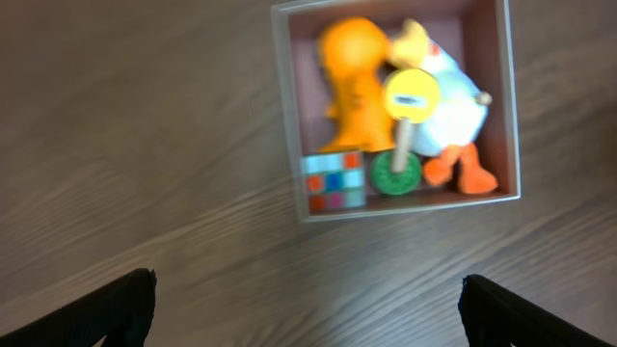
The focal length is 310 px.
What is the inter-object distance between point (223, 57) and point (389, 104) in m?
0.207

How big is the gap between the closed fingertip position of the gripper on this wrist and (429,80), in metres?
0.246

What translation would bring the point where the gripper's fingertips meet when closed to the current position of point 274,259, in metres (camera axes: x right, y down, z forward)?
(-0.043, 0.072, 0.293)

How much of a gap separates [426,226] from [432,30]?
0.726 ft

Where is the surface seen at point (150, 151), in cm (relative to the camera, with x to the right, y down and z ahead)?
(-19.9, -2.8, 39.0)

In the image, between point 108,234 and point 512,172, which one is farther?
point 108,234

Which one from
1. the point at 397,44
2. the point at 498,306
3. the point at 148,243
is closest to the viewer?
the point at 498,306

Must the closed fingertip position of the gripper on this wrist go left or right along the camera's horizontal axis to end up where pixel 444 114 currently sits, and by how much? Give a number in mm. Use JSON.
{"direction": "right", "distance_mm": 126}

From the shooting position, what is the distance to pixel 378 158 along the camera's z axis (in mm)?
334

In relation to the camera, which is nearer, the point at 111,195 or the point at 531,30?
the point at 531,30

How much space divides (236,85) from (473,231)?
1.076 feet

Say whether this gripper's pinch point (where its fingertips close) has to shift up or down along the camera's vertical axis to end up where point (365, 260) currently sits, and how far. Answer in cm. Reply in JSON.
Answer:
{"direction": "down", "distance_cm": 7.1}

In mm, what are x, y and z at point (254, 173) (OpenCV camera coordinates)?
(-67, 0, 380)

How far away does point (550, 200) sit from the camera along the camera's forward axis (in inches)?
13.87

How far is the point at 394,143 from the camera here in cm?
30.7

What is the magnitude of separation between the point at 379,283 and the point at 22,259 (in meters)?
0.476

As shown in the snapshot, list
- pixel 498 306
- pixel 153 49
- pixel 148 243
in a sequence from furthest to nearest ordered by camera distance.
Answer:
pixel 148 243 > pixel 153 49 > pixel 498 306

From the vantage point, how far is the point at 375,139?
304mm

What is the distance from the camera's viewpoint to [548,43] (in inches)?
13.24

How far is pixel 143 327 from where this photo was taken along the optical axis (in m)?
0.090

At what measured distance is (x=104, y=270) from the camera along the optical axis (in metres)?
0.411

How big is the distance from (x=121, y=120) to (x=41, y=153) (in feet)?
0.399

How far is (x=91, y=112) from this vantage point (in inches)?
15.43

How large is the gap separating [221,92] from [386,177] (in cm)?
21.7

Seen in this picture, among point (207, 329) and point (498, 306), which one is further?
point (207, 329)

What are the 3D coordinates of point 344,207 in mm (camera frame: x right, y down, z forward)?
(34, 33, 312)

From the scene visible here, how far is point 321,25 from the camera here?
12.34 inches
